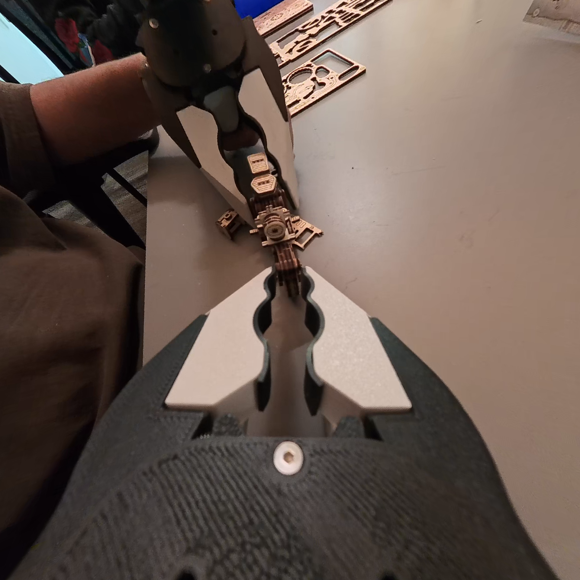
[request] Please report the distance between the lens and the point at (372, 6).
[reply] 342 mm
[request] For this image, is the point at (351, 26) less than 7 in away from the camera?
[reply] nope
